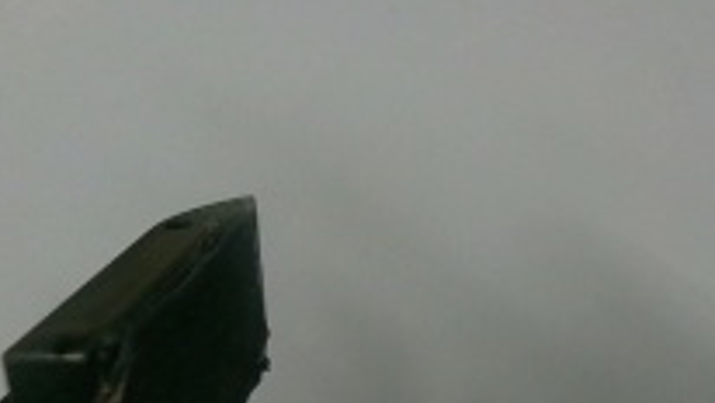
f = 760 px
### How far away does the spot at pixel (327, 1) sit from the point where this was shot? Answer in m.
0.235

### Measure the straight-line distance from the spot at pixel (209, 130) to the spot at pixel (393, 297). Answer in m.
0.069

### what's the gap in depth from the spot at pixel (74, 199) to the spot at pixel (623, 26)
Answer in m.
0.031

